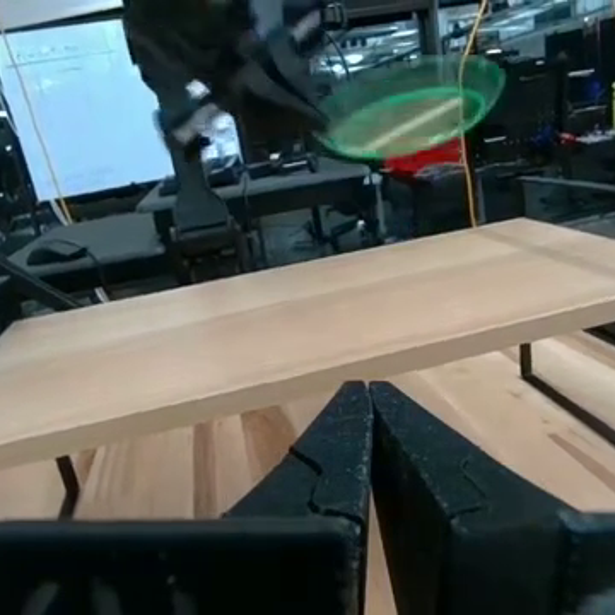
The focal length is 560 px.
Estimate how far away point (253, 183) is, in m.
1.068
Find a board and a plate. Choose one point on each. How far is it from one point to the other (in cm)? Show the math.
Board: pixel (308, 325), depth ≈ 29.6 cm
Plate: pixel (419, 105), depth ≈ 40.5 cm
Gap in the image plane ≈ 17.7 cm
Depth gap = 40.5 − 29.6 = 10.9 cm
Distance = √(gap in the image plane² + depth gap²) = √(17.7² + 10.9²) = 20.8 cm
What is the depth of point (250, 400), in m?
0.244
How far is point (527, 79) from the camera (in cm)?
213.8
